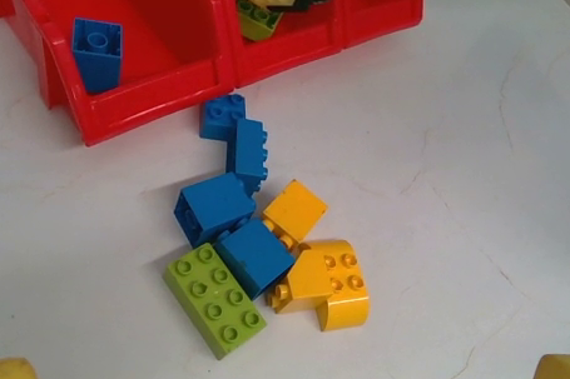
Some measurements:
If this photo were flipped upside down, would the green brick at 198,278 appear below the green lego at 257,21?
A: no B: yes
A
Which half of the frame is the worse place to drop a tool that must not touch the green brick at 198,278, right or left?
A: right B: left
B
Tapping the green brick at 198,278 on its left edge sends it which way, toward the centre or away from the centre of the image?
A: toward the centre B: away from the centre
A
